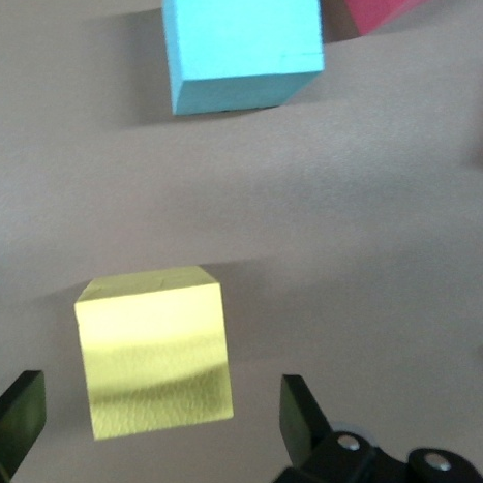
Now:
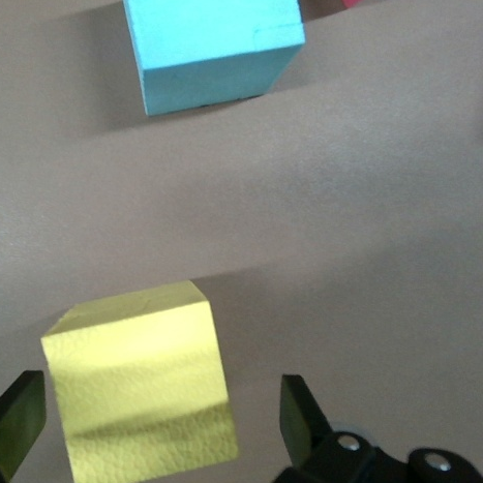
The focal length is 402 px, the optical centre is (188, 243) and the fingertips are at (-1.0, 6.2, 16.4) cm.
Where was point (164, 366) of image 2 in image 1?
[176, 335]
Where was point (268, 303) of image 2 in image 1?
[264, 292]
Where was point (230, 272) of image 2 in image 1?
[234, 261]
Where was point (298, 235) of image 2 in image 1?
[297, 234]
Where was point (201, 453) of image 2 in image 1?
[201, 411]
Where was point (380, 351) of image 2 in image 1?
[358, 343]
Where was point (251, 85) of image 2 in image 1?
[270, 98]
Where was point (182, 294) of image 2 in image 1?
[193, 276]
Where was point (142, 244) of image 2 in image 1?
[158, 230]
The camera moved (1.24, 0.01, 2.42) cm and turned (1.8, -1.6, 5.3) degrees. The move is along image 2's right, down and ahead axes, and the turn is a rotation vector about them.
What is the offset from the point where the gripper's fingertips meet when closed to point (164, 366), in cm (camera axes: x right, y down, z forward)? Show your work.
In image 1: (176, 335)
Lens distortion: small
With the camera's turn undone = (176, 335) rotated by (-1.8, 1.6, -5.3) degrees = (196, 349)
Parallax in x = 196 − 164 = 32 px
Pixels from centre = 196 − 188 = 8 px
Depth = (focal length × move right − pixels from centre × move ahead) / parallax = (402 × 1.24 − 8 × 2.42) / 32 = (498.48 − 19.36) / 32 = 479.12 / 32 = 15.0 cm
Right of the camera = (x − centre x) × depth / focal length = (164 − 188) × 15.0 / 402 = -0.9 cm
Down from the camera = (y − centre y) × depth / focal length = (366 − 243) × 15.0 / 402 = 4.6 cm
Offset = (right, down, depth) − fingertips = (-0.9, 4.6, 15.0) − (-1.0, 6.2, 16.4) = (0.1, -1.6, -1.4) cm
If I closed now, would that point be between the fingertips? maybe
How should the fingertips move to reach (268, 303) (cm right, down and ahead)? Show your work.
In image 1: (264, 292)
Lens distortion: small
With the camera's turn undone = (264, 292) rotated by (-1.8, 1.6, -5.3) degrees = (281, 297)
Parallax in x = 281 − 268 = 13 px
Pixels from centre = 281 − 188 = 93 px
Depth = (focal length × move right − pixels from centre × move ahead) / parallax = (402 × 1.24 − 93 × 2.42) / 13 = (498.48 − 225.06) / 13 = 273.42 / 13 = 21.0 cm
Right of the camera = (x − centre x) × depth / focal length = (268 − 188) × 21.0 / 402 = 4.2 cm
Down from the camera = (y − centre y) × depth / focal length = (303 − 243) × 21.0 / 402 = 3.1 cm
Offset = (right, down, depth) − fingertips = (4.2, 3.1, 21.0) − (-1.0, 6.2, 16.4) = (5.2, -3.1, 4.6) cm
If I closed now, would that point be between the fingertips? no
